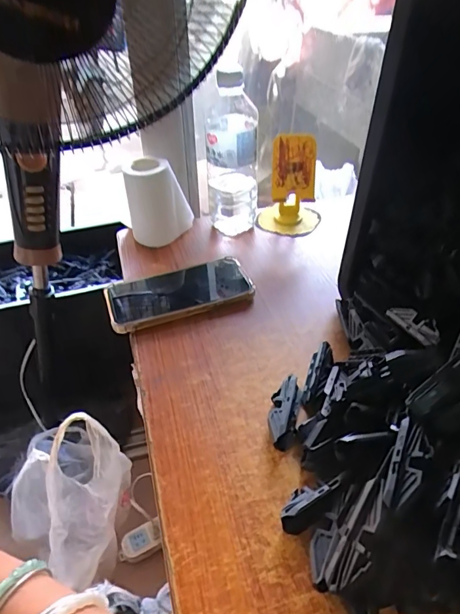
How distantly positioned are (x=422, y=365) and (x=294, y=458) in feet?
0.422

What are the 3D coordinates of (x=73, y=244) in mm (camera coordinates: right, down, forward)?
(-442, -177, 1237)

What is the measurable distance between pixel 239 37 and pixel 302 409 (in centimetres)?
172.0

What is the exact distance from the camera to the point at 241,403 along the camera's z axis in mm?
412

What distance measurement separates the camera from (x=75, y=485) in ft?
2.179

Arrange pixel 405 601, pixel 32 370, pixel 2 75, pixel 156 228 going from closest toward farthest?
pixel 405 601
pixel 2 75
pixel 156 228
pixel 32 370

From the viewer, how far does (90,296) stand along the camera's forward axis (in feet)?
3.031

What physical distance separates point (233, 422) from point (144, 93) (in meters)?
0.376

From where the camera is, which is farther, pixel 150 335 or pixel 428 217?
pixel 150 335

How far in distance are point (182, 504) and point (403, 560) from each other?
158 millimetres

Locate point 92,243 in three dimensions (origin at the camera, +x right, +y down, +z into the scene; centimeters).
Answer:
(-39.1, -18.2, 124.5)

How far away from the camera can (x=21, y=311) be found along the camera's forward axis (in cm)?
89.4

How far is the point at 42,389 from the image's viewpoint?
3.524ft

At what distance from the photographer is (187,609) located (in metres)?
0.283

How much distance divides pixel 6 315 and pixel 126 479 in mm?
409

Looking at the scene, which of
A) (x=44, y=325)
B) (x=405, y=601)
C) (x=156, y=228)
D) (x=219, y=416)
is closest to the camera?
(x=405, y=601)

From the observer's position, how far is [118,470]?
0.693 m

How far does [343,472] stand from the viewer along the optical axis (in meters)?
0.334

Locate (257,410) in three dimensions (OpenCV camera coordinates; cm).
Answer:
(2.5, 9.6, 40.4)

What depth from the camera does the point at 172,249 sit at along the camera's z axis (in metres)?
0.634

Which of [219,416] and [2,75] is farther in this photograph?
[2,75]

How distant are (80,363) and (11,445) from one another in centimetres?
23.3

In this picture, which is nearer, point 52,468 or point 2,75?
point 2,75
